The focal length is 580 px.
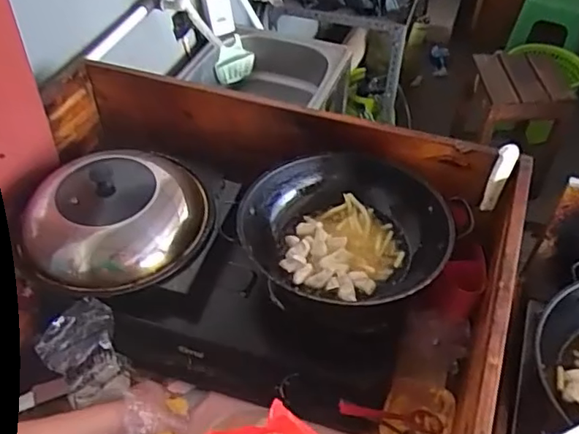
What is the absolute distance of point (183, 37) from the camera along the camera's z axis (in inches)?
68.85

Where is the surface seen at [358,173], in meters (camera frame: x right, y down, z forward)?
(0.113, -0.071, 0.952)

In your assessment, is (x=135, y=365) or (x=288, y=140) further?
(x=288, y=140)

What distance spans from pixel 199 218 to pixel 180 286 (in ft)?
0.44

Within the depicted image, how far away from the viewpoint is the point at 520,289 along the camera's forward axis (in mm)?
978

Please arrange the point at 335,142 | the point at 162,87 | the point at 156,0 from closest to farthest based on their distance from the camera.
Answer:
the point at 335,142 → the point at 162,87 → the point at 156,0

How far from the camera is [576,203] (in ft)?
2.74

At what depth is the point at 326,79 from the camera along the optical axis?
5.566 ft

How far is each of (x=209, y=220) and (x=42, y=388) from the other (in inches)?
14.47

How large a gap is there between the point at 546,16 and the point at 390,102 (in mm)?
887

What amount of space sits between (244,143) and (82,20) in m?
0.78

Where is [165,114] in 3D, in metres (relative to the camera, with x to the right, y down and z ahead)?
(-0.245, -0.203, 1.146)

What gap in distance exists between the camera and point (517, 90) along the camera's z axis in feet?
6.61

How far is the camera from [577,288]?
835 millimetres

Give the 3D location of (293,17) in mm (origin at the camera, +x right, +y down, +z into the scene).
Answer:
(14, -706, 2047)

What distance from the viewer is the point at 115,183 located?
0.97 metres

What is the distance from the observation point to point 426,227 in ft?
2.97

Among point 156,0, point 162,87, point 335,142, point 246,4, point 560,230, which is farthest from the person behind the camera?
point 246,4

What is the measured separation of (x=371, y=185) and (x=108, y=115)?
23.36 inches

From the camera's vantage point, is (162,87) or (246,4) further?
(246,4)

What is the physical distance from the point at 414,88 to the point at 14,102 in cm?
222.7

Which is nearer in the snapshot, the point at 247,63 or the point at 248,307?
the point at 248,307

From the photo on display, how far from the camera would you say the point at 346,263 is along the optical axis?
89.7cm
